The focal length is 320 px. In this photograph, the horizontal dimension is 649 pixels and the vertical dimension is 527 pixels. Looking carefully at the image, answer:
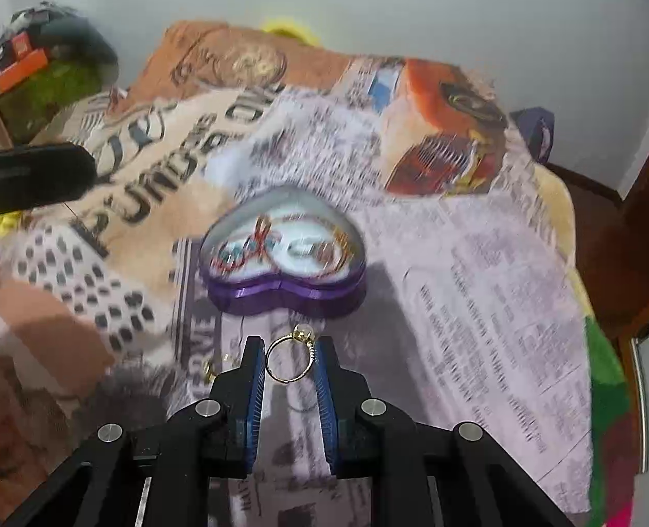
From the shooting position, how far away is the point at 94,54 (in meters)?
1.019

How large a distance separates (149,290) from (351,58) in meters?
0.729

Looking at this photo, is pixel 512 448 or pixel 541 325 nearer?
pixel 512 448

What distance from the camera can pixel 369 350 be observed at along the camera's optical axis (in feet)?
0.569

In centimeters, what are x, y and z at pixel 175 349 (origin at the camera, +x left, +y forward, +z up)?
(8.6, 16.7, -5.1)

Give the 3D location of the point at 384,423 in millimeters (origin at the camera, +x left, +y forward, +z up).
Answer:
(-16, 72, -40)

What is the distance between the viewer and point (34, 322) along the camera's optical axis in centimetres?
12.8

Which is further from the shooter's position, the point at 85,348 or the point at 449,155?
the point at 449,155

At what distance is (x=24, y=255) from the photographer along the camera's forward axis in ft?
0.495

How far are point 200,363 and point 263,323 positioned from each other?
4.5 cm

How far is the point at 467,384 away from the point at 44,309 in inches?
10.18

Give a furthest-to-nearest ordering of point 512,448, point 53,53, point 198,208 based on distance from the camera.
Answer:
point 53,53, point 198,208, point 512,448

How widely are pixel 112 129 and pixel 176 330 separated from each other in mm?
473

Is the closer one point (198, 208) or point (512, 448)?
point (512, 448)

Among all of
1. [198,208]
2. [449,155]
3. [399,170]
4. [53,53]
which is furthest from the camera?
[53,53]

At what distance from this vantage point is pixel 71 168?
73mm

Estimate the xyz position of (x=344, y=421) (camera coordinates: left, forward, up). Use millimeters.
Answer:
(-6, 75, -41)

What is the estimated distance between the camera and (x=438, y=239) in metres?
0.234

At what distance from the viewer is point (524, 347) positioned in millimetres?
176

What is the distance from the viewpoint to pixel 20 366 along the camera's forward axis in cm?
10.6

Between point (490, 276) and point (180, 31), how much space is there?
71.2 cm

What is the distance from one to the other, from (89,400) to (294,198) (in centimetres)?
18.8

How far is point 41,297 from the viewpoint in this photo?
144 mm
